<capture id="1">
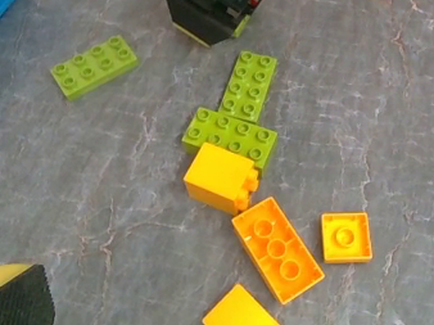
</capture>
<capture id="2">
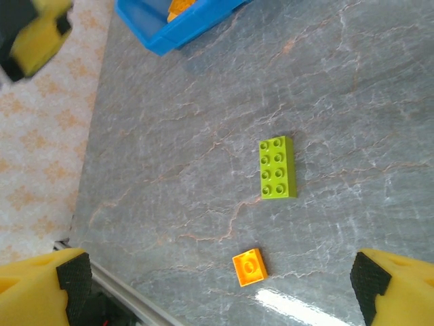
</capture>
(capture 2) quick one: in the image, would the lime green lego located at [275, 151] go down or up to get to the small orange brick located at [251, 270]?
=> Down
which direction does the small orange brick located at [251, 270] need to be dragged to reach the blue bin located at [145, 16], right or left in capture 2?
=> Left
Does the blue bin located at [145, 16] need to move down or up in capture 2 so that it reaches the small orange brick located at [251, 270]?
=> Down
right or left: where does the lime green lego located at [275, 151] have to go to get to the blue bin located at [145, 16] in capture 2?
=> Left
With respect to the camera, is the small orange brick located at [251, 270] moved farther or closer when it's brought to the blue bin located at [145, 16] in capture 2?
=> Farther
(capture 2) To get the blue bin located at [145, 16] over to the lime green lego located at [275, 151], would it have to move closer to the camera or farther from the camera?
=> Closer
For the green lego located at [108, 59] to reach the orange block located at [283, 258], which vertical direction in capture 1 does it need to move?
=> Down
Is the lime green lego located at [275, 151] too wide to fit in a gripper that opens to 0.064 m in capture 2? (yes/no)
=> No
